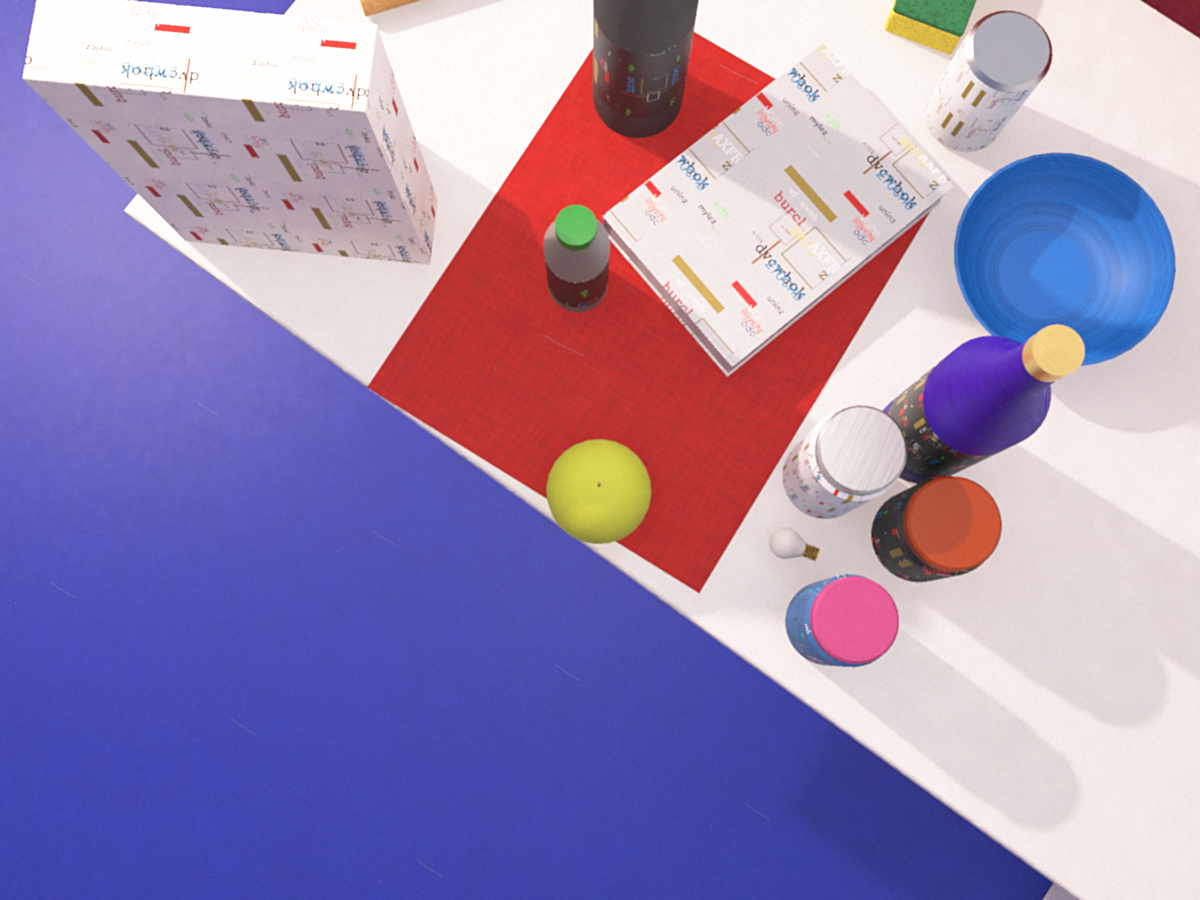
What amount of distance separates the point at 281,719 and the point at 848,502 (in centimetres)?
112.9

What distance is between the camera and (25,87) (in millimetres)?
1901

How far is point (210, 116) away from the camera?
30.05 inches

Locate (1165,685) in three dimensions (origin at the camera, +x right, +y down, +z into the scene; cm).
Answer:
(44.5, 18.5, 97.8)

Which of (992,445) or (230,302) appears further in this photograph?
(230,302)

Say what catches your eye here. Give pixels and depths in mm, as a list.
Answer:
- jar (936, 529): 885 mm

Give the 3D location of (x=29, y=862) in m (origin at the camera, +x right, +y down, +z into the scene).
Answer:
(-0.791, 0.572, 1.723)

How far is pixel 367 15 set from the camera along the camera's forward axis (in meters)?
1.05

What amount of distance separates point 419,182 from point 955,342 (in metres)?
0.45

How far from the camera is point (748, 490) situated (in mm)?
999

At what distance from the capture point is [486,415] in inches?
39.66

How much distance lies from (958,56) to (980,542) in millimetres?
374

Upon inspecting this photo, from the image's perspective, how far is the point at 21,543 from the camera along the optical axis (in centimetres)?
179.2

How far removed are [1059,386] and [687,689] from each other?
0.88 metres

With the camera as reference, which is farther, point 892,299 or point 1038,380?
point 892,299

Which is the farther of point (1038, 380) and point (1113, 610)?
point (1113, 610)

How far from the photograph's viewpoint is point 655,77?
936 millimetres

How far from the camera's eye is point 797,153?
1006 millimetres
